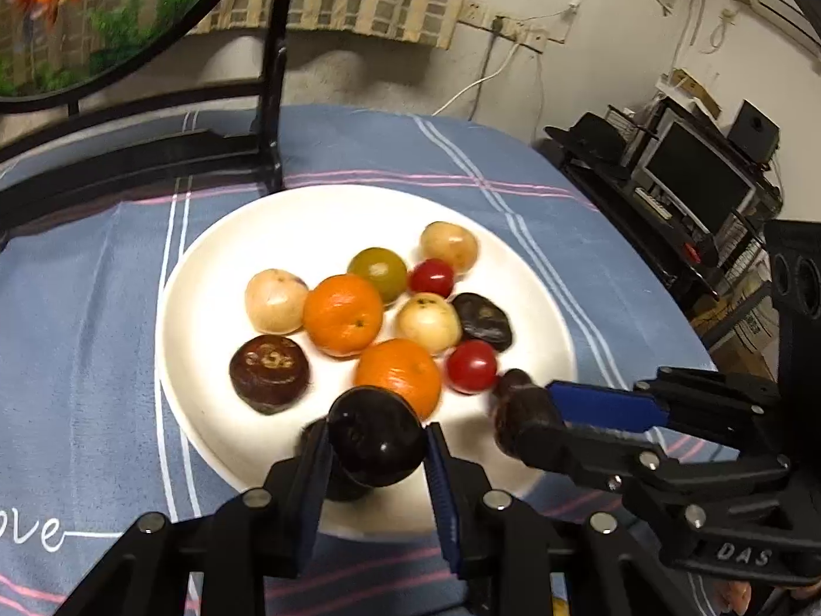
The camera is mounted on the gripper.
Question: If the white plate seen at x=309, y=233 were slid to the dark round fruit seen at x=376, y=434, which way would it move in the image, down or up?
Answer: down

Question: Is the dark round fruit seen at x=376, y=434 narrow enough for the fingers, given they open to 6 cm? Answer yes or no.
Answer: yes

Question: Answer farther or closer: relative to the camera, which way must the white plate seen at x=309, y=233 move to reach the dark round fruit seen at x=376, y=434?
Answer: closer

